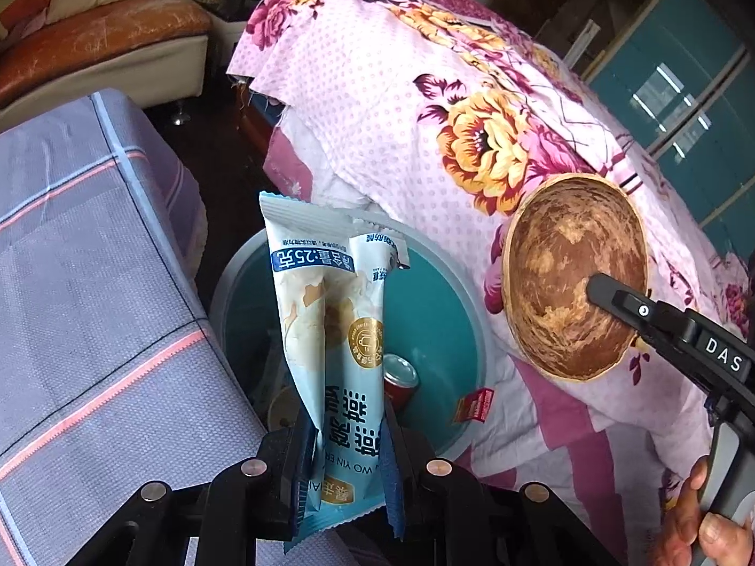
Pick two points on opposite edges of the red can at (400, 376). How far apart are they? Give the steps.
Actual size ≈ 6.2 cm
Edges: (400, 357), (402, 410)
Apparent size = √((402 − 400)² + (410 − 357)²) = 53 px
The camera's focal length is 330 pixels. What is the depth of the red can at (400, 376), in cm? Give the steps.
Depth = focal length × actual size / apparent size = 330 × 6.2 / 53 = 38.6 cm
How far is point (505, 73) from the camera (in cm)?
28.3
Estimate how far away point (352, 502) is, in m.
0.117
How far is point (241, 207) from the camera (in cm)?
82.6
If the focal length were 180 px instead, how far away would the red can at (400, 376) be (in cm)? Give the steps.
Depth = focal length × actual size / apparent size = 180 × 6.2 / 53 = 21.1 cm
